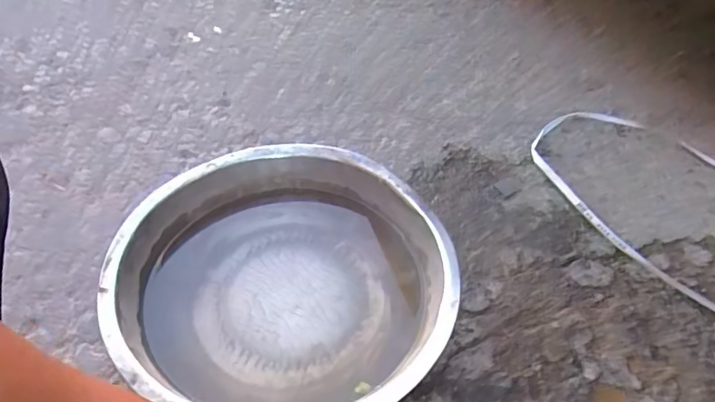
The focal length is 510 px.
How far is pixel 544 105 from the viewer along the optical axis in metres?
1.00

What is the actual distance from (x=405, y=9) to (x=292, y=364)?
39.33 inches

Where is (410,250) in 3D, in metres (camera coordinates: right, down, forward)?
(0.064, 0.061, 0.635)

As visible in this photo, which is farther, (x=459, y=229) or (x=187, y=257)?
(x=459, y=229)

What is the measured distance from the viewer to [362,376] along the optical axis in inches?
20.84

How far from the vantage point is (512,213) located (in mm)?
783

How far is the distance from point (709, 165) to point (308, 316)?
2.510 ft

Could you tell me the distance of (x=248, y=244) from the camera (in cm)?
65.8

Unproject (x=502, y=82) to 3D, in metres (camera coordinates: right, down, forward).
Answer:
(0.299, -0.245, 1.071)

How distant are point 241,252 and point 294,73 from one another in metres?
0.48

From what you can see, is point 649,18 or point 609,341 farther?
point 649,18

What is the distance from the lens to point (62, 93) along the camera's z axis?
36.58 inches

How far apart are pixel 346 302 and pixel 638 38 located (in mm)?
1091

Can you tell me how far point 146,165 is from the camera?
31.72 inches

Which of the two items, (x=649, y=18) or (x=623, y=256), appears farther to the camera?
(x=649, y=18)

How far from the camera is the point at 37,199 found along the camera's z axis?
745mm

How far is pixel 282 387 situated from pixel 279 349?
4.4cm

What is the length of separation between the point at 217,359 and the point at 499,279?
373 mm

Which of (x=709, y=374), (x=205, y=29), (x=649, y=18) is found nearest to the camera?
(x=709, y=374)

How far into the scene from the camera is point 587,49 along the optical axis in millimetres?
1193

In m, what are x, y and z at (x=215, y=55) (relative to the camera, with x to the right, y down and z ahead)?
(-0.289, -0.294, 1.039)

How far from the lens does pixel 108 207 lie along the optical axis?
0.74m

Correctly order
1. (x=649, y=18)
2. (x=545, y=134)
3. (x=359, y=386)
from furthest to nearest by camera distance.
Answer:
(x=649, y=18), (x=545, y=134), (x=359, y=386)
